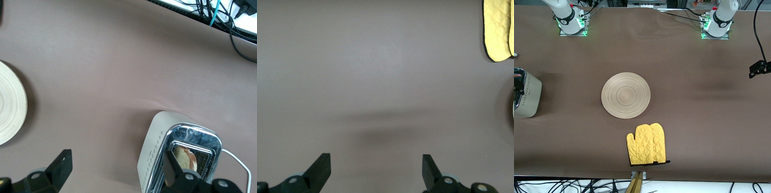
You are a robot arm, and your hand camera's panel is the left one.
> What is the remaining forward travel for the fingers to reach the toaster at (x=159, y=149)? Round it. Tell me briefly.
Around 21 centimetres forward.
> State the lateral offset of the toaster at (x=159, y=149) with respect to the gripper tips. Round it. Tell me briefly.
From here, 8 centimetres right.
